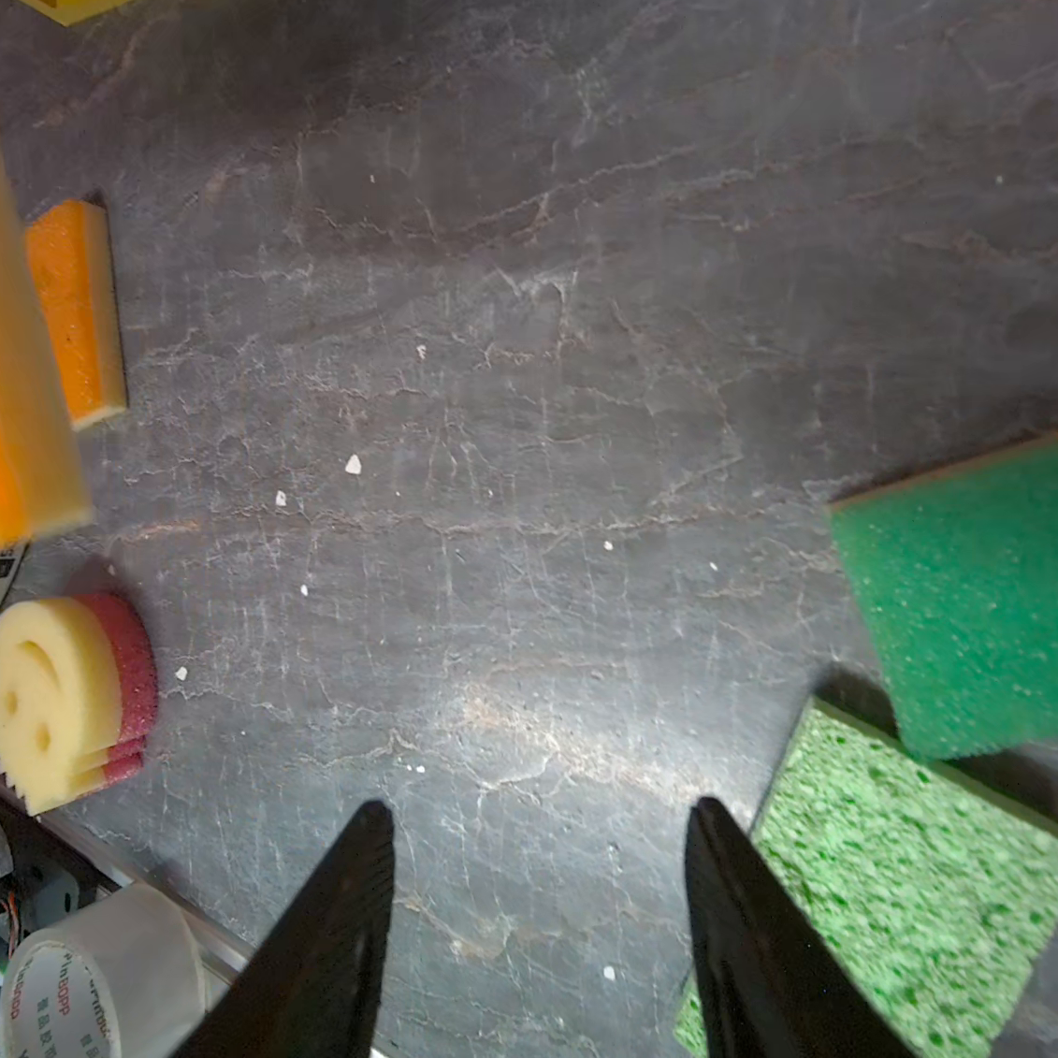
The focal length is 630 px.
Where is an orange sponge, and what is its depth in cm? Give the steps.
Location: (65, 241)
Edges: (60, 205), (103, 418)
Span in the image = sqrt((103 - 60)**2 + (418 - 205)**2) = 217 px
True span ~ 11.9 cm
Depth = focal length * true span / span in the image = 630 * 11.9 / 217 = 34.5 cm
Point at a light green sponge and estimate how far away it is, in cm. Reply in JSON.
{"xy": [931, 876], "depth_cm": 17.5}
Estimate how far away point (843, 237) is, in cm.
20.1
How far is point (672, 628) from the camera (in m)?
0.225
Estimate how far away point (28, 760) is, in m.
0.336
